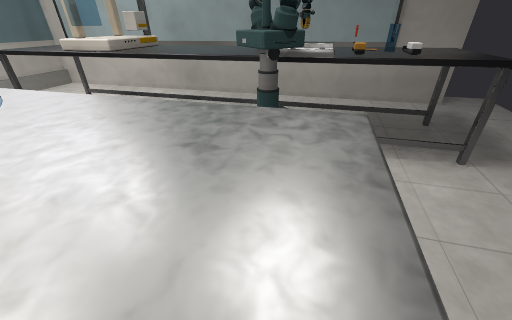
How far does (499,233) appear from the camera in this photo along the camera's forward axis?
1412mm

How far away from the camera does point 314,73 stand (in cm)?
389.1

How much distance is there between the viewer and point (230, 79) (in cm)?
431.1

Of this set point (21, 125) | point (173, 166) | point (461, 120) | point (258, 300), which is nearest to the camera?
point (258, 300)

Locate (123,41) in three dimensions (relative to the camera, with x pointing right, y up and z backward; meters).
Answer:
(-1.457, 1.303, -2.635)

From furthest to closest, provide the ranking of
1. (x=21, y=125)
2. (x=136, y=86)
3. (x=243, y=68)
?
(x=136, y=86) > (x=243, y=68) > (x=21, y=125)

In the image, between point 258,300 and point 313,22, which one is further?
point 313,22

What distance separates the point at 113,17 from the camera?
301.0 centimetres

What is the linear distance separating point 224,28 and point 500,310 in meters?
4.243

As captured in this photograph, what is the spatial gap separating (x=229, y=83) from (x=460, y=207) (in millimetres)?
3724

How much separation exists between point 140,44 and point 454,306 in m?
3.543

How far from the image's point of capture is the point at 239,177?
427 millimetres

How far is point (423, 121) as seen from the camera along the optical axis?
2891mm

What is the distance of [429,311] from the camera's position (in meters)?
0.226

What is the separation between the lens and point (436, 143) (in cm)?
207.0

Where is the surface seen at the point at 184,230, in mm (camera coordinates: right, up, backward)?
(-95, -94, -318)

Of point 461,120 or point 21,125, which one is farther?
point 461,120

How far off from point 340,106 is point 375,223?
2.974 m

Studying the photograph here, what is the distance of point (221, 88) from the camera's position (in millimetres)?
4438

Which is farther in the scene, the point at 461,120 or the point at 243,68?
the point at 243,68

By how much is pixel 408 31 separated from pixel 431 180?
8.235 ft

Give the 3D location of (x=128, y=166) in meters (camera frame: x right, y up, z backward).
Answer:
(-0.247, -0.013, -0.464)

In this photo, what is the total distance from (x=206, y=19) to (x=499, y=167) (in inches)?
162.17
